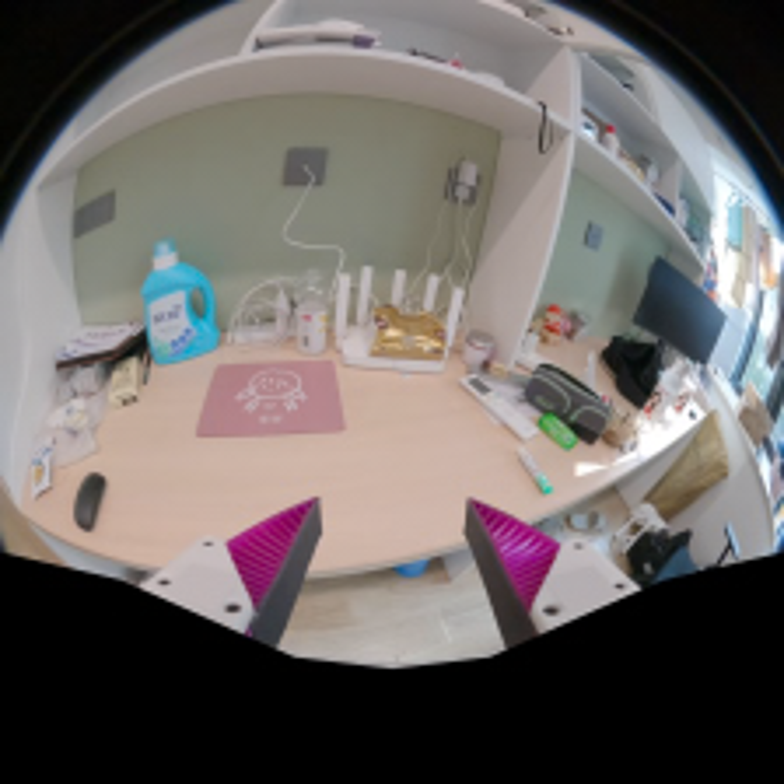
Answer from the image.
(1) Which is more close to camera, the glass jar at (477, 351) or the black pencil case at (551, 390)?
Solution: black pencil case
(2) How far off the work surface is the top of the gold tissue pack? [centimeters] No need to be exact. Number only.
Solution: 11
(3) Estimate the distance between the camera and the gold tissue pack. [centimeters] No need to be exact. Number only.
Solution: 62
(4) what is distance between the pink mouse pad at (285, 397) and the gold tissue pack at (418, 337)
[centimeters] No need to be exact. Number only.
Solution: 29
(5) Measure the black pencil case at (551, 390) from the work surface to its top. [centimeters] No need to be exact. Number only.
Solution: 9
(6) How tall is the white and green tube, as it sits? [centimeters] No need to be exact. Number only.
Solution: 2
